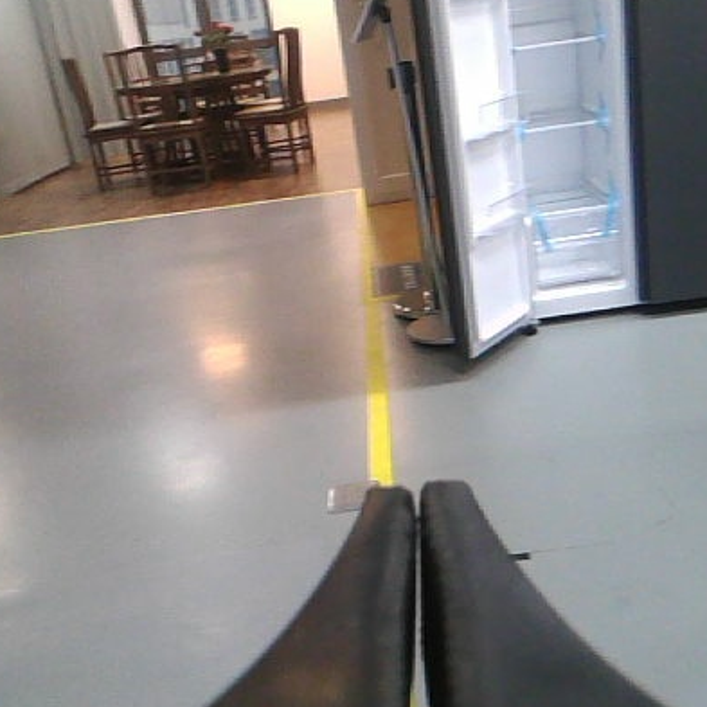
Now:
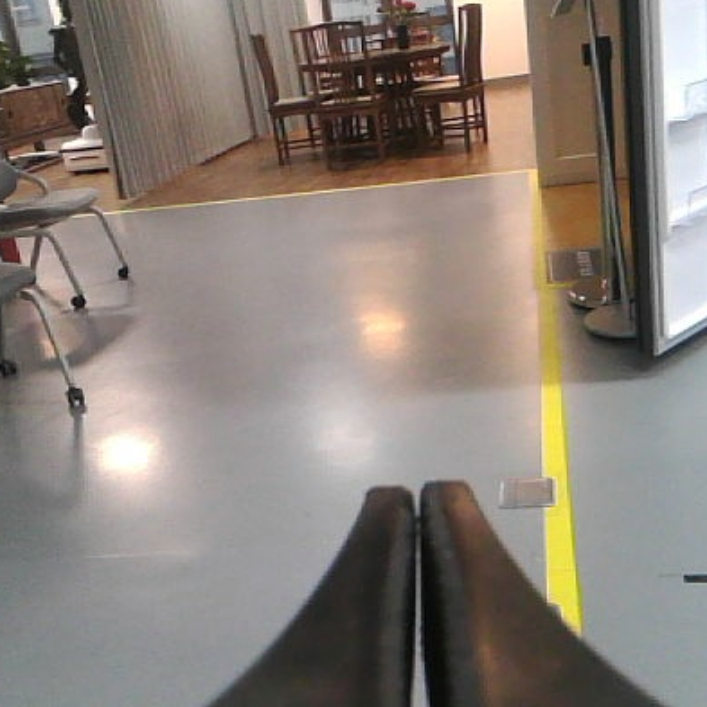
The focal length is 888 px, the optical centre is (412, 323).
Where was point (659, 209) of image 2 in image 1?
[463, 221]
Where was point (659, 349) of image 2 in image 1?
[474, 352]
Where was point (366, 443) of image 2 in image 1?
[199, 464]
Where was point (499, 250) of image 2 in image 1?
[327, 268]
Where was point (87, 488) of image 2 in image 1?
out of view
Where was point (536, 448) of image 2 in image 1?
[366, 454]
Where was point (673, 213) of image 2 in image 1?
[477, 224]
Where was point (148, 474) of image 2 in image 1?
out of view
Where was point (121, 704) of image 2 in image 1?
out of view
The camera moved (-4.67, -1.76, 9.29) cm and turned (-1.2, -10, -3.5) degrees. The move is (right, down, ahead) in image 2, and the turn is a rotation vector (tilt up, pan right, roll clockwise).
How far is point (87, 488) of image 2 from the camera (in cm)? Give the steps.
Match in image 1: out of view, so can't triangulate
Estimated depth ≈ 225.5 cm
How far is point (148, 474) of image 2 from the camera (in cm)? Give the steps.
Match in image 1: out of view, so can't triangulate
Estimated depth ≈ 229.0 cm
